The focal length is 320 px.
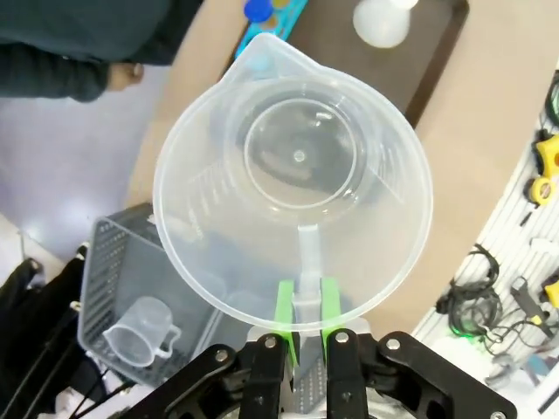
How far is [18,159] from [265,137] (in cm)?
218.5

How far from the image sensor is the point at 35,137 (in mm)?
1463

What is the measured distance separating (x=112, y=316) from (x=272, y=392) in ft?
2.135

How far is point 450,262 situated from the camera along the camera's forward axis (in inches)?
20.05

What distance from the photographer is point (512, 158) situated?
442mm

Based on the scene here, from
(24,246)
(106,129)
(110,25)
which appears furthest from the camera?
(24,246)

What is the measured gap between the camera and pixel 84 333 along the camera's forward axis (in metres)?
0.493

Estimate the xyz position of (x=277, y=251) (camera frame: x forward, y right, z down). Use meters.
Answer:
(0.163, -0.002, 0.019)

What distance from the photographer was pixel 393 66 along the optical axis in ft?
1.379

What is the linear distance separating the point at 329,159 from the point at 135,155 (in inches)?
58.95

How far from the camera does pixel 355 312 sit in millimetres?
111

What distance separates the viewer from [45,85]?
0.435 metres

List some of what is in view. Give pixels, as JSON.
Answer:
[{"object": "beaker", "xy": [293, 187]}]

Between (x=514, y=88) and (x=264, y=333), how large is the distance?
0.560 meters

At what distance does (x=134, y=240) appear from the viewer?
1.793ft

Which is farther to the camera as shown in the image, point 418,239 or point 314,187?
point 314,187

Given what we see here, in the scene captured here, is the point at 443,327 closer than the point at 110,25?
No

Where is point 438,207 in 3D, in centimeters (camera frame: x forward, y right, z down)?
(48.3, 26.0, -1.2)
